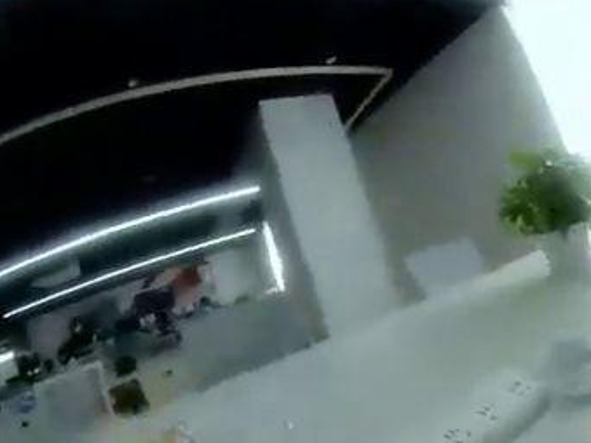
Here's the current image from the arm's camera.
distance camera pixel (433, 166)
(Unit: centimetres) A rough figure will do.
303 cm

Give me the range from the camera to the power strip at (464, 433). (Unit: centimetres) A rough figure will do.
25 cm

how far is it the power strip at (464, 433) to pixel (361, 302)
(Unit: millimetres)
2643 mm

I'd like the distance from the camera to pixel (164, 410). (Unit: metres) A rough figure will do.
0.87 m

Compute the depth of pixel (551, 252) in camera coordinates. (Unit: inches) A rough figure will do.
31 in

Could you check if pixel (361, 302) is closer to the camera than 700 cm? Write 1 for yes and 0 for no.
1

